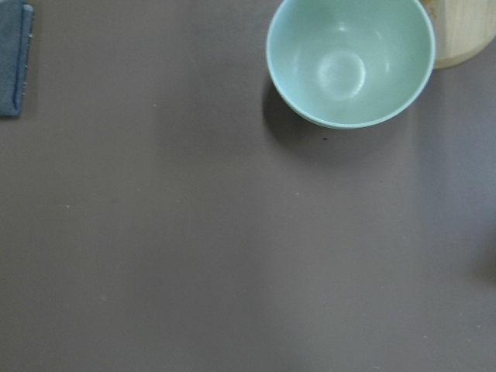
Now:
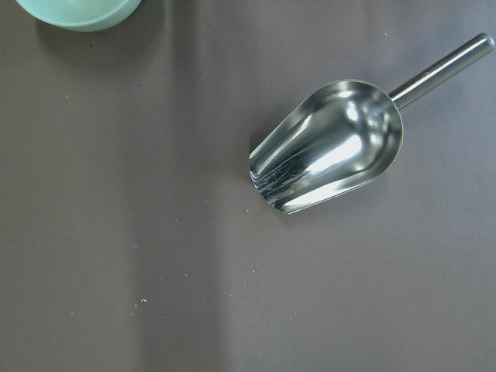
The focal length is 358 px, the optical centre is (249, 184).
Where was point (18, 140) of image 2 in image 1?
[238, 239]
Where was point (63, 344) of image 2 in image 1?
out of view
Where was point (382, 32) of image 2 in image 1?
out of view
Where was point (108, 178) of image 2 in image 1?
[343, 286]
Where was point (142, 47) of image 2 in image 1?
[384, 140]
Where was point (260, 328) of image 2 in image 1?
out of view
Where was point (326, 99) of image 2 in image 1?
out of view
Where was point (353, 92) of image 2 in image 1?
out of view
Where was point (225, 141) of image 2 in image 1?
[482, 247]
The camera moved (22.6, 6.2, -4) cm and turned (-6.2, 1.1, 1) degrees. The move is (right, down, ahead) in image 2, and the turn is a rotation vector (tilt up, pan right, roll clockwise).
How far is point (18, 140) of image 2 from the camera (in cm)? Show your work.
Same point in image 1: (238, 239)
Lens distortion: small
Without the rotation = (238, 239) rotated by (6.2, -1.1, -1) degrees = (232, 200)
Parallax in x = 232 - 18 = 214 px
Pixels from centre = 232 - 249 = -17 px
Depth = (focal length · move right - pixels from centre · move ahead) / parallax = (358 · 22.6 - (-17) · (-4)) / 214 = (8090.8 - 68) / 214 = 8022.8 / 214 = 37.5 cm
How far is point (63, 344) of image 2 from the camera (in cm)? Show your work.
Same point in image 1: out of view, so can't triangulate
Depth ≈ 37.9 cm
